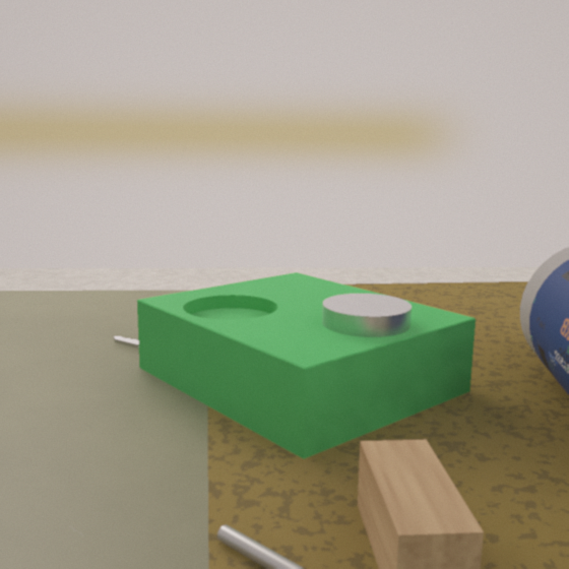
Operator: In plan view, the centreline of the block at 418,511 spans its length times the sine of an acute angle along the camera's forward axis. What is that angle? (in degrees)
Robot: 85 degrees
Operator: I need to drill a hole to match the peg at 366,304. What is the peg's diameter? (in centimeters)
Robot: 3.9cm
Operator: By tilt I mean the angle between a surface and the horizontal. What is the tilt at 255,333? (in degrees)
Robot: 0 degrees
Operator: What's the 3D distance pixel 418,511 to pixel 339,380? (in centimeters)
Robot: 8.5cm
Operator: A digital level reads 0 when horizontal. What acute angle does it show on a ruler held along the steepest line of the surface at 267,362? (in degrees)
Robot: 90 degrees
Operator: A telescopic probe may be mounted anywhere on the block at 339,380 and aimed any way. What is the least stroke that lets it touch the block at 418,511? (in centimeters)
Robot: 3.5cm
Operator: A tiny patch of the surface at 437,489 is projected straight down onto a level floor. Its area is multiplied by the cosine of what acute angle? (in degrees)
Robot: 0 degrees
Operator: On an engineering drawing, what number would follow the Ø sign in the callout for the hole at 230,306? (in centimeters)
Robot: 4.6cm
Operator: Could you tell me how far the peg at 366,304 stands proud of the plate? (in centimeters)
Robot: 0.9cm
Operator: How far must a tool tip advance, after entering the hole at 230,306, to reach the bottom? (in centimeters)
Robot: 0.7cm
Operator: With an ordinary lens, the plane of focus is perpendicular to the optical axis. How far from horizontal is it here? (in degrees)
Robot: 77 degrees
